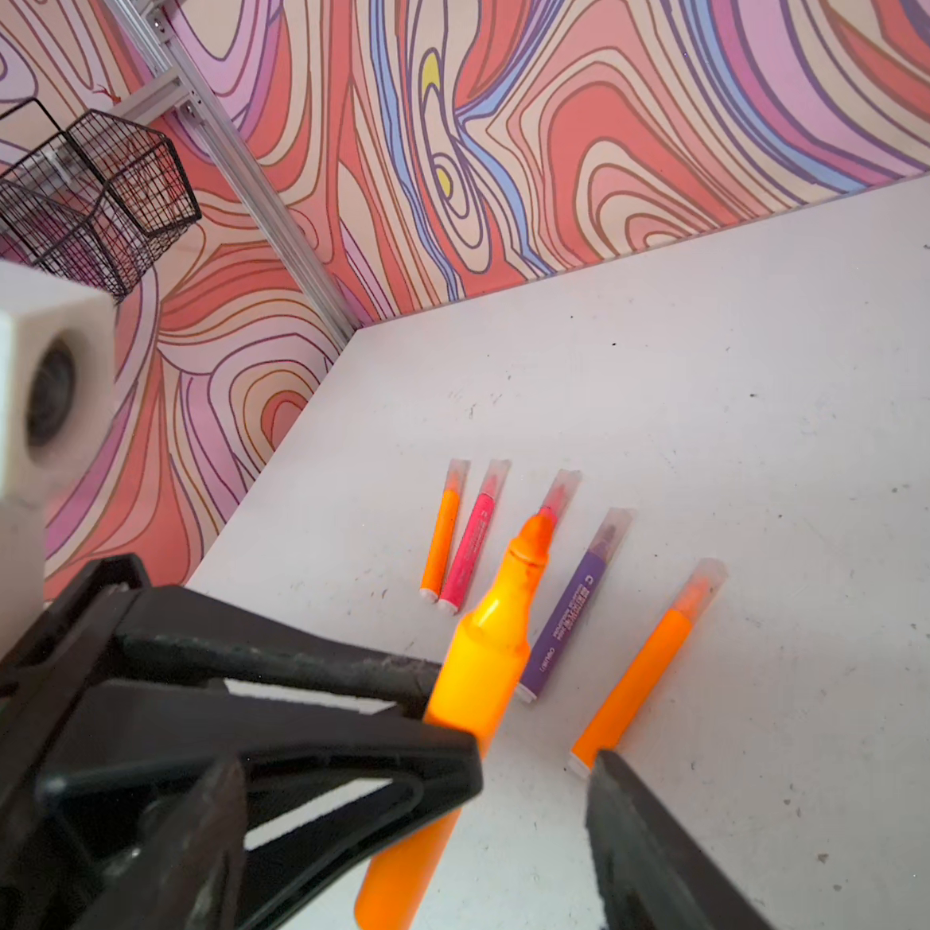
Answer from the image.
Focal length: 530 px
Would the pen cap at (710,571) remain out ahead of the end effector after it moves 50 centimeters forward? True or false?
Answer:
False
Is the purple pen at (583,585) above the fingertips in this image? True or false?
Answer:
True.
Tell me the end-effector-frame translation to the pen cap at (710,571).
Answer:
You'd move 0.178 meters to the right, 0.103 meters down and 0.203 meters forward.
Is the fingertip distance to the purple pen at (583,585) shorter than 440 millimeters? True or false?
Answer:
True
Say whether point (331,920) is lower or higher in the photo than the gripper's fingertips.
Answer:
In the photo, point (331,920) appears lower than the gripper's fingertips.
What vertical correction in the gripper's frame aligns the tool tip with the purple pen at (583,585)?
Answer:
Shift 0.127 meters down.
